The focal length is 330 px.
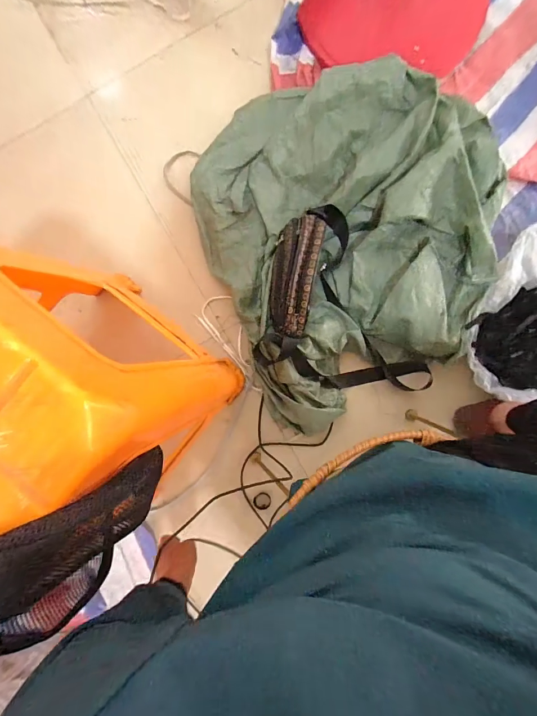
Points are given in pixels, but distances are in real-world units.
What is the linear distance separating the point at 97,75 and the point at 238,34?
34.0cm

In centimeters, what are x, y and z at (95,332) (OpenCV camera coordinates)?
(-38.0, -5.6, 73.3)

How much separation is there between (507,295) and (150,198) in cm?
77.2

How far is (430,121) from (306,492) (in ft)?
2.18

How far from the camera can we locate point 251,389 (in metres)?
0.72

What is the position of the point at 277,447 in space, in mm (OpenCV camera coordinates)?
(20, 195, 723)

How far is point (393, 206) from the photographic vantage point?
0.61 metres

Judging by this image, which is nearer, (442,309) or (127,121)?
(442,309)

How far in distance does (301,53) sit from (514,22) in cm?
46.5

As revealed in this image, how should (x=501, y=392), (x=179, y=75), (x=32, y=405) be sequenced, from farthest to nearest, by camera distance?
(x=179, y=75)
(x=501, y=392)
(x=32, y=405)

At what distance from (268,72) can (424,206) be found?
47.1 cm

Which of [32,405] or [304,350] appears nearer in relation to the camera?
[32,405]

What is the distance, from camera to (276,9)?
0.72m

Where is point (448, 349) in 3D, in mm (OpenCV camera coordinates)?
(347, -17, 639)

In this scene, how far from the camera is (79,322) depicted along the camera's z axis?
701 mm

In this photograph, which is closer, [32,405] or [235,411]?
[32,405]

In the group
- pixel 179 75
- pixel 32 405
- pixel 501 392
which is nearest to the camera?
pixel 32 405

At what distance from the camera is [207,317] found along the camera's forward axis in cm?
72.7

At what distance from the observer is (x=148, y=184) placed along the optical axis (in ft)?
2.45

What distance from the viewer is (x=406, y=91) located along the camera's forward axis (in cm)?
62.2

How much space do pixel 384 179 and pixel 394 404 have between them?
0.45 m

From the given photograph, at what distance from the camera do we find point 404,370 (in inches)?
27.98

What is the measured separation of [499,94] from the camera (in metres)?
0.73
